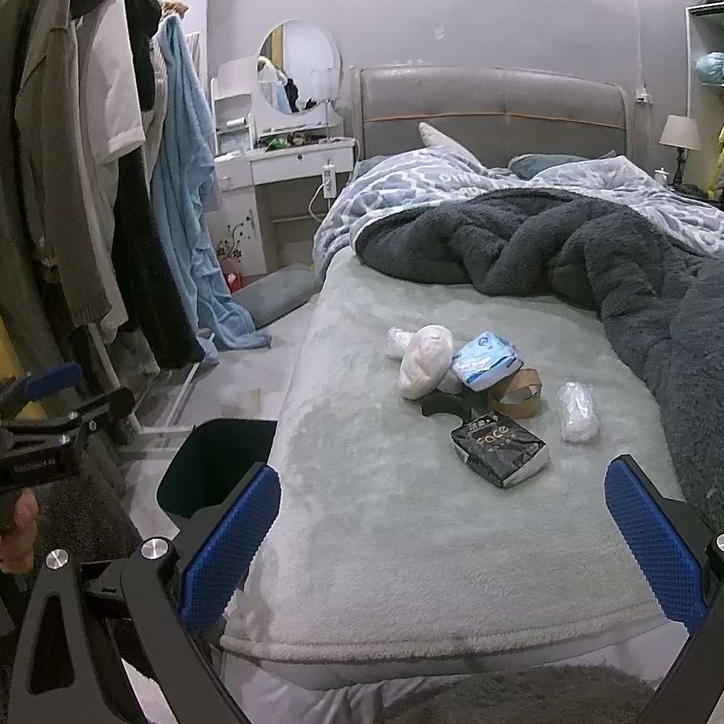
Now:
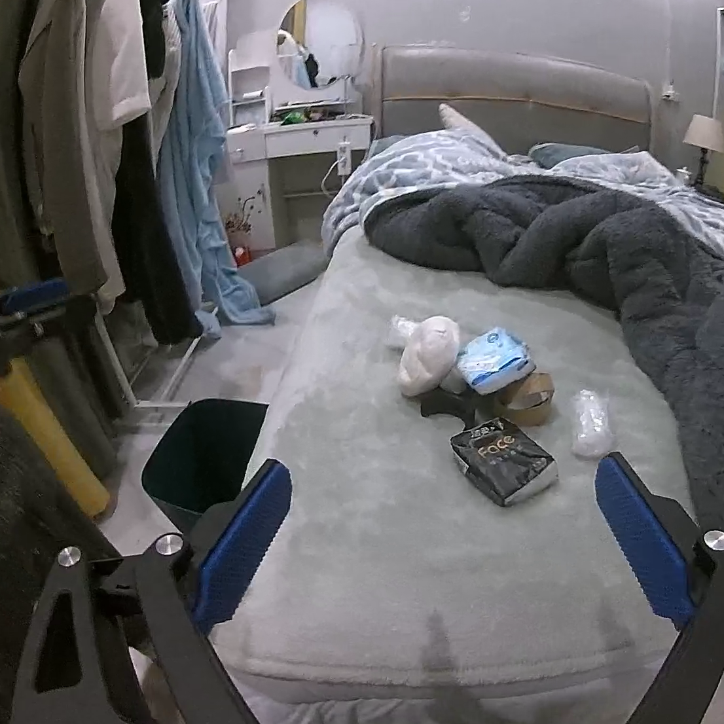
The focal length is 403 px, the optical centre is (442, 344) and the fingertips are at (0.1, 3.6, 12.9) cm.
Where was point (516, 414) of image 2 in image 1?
[508, 407]
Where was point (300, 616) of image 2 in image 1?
[320, 602]
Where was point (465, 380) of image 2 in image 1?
[460, 380]
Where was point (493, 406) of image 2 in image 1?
[488, 402]
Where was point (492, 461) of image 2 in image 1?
[489, 449]
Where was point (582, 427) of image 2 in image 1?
[570, 415]
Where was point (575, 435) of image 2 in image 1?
[563, 423]
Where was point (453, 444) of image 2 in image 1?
[454, 437]
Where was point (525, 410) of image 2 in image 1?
[516, 404]
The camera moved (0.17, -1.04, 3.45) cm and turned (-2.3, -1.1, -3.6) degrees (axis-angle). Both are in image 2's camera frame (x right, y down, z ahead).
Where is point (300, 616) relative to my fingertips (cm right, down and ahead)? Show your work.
Match in image 1: (320, 602)
Lens distortion: too large to triangulate
Depth by eye ~ 19.6 cm
Right of the camera ~ -8.8 cm
Down from the camera ~ 16.8 cm
Offset = (right, down, depth) - fingertips = (-8.8, 16.8, 19.6) - (0.1, 3.6, 12.9) = (-8.9, 13.2, 6.7) cm
If I closed now, would that point be between the fingertips? no
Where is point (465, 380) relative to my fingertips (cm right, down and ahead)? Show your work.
Match in image 1: (460, 380)
Lens distortion: small
With the camera's turn undone = (460, 380) rotated by (2.3, 1.1, 3.6) degrees = (466, 365)
Disparity in y = 365 - 380 = -15 px
Pixels from centre = 365 - 344 = 21 px
Depth = (focal length * move down - pixels from centre * move ahead) / disparity = (403 * (-1.04) - 21 * 3.45) / (-15) = (-419.12 - 72.45) / (-15) = -491.57 / (-15) = 32.8 cm
Right of the camera = (x - centre x) * depth / focal length = (465 - 442) * 32.8 / 403 = 1.9 cm
Down from the camera = (y - centre y) * depth / focal length = (380 - 344) * 32.8 / 403 = 2.9 cm
Offset = (right, down, depth) - fingertips = (1.9, 2.9, 32.8) - (0.1, 3.6, 12.9) = (1.8, -0.7, 19.9) cm
If I closed now, would that point be between the fingertips? no
